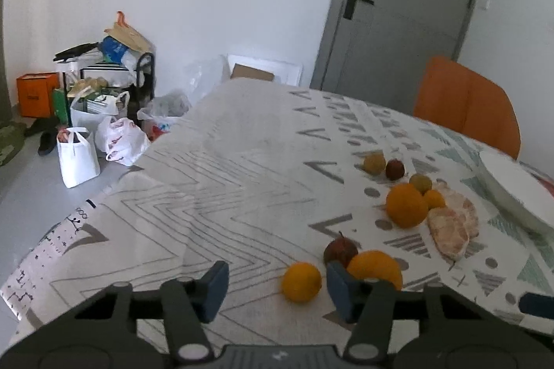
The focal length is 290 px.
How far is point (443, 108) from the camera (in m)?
0.748
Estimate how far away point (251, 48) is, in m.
1.575
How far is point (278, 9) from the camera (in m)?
1.442
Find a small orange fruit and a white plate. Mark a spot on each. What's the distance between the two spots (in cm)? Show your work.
Small orange fruit: pixel (300, 285), depth ≈ 19.2 cm
White plate: pixel (508, 192), depth ≈ 32.2 cm
Difference in the image plane ≈ 32.1 cm
Depth difference = 32.2 - 19.2 = 13.0 cm
Total distance = sqrt(difference in the image plane^2 + depth difference^2) = sqrt(32.1^2 + 13.0^2) = 34.6 cm
